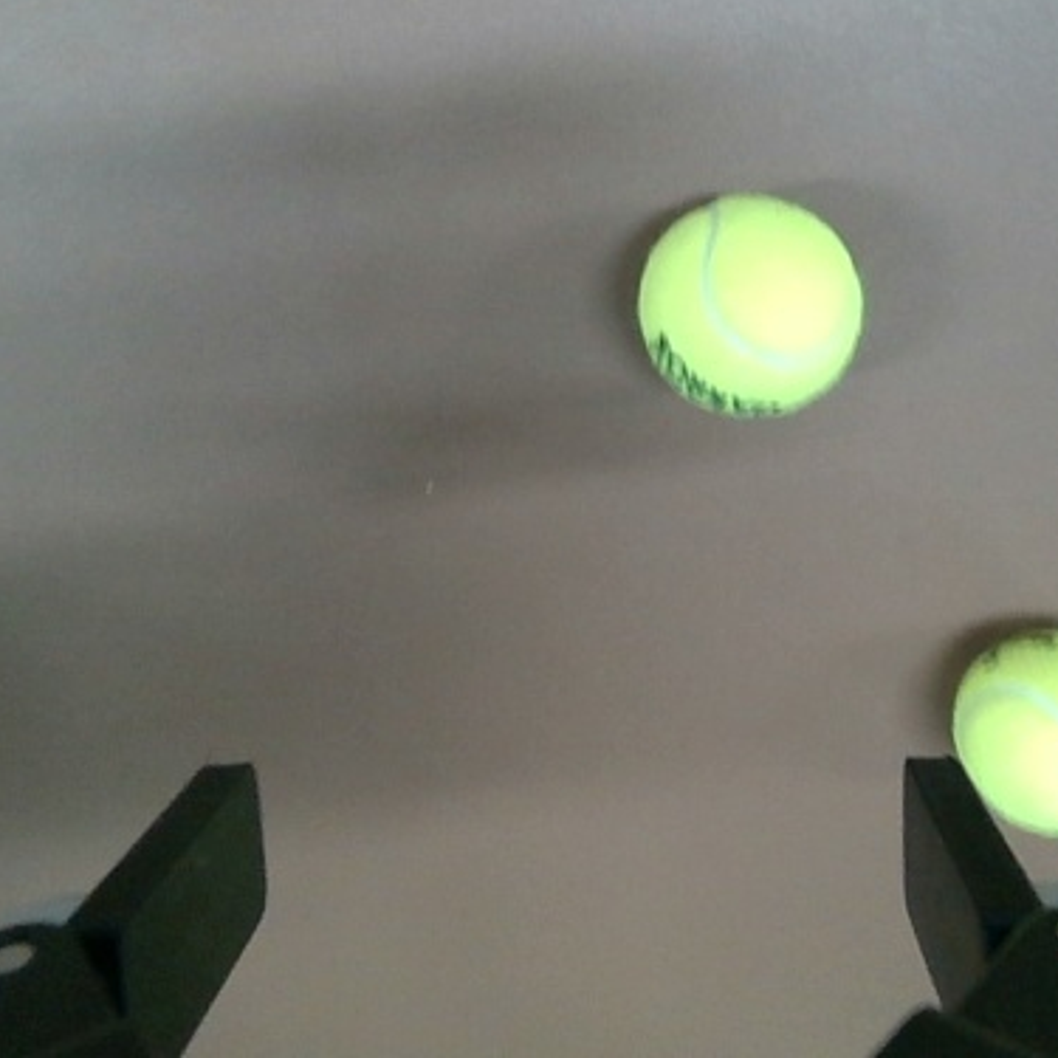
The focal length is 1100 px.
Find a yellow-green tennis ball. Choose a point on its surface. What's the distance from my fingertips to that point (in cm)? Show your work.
Where the fingertips would meet: pixel (583, 782), depth ≈ 16.4 cm
Yellow-green tennis ball: pixel (751, 289), depth ≈ 31.3 cm
Ahead = object depth - fingertip depth = 31.3 - 16.4 = 14.9 cm
Right of the fingertips ≈ 3.8 cm
Down from the fingertips ≈ -8.7 cm
Distance = √(ahead² + right² + down²) = √(14.9² + 3.8² + (-8.7)²) = 17.7 cm
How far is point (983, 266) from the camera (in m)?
0.36
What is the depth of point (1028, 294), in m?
0.37
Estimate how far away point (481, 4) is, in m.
0.34
